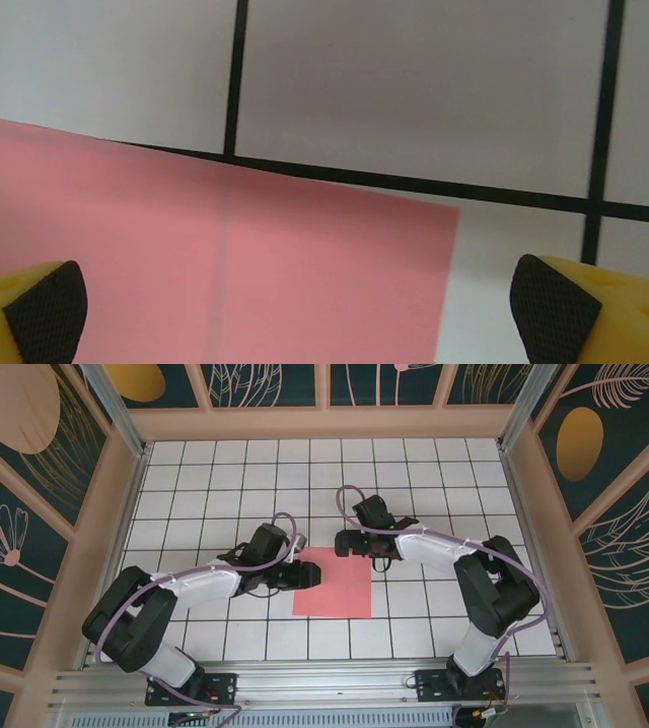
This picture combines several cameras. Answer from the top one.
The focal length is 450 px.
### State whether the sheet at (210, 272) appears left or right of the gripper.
left

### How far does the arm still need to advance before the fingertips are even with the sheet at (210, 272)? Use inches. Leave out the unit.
1.3

